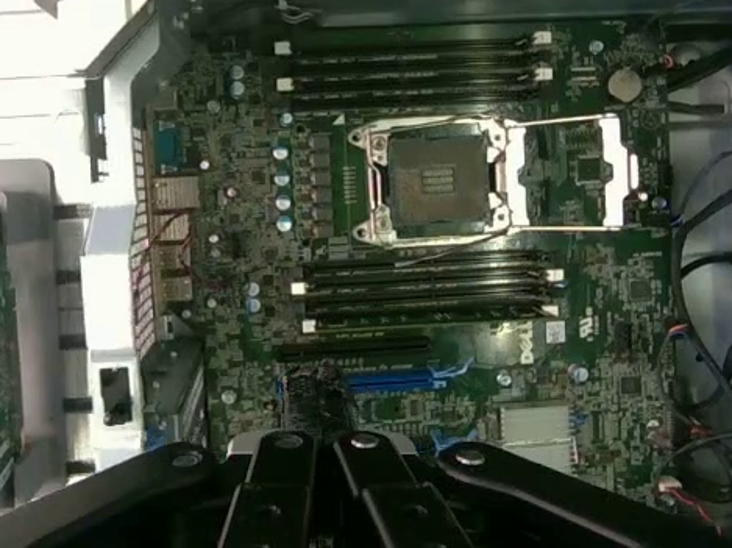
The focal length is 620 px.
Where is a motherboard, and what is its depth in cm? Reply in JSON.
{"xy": [420, 216], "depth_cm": 36.0}
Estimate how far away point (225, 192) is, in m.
0.35
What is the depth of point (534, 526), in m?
0.09
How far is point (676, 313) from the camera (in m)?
0.37
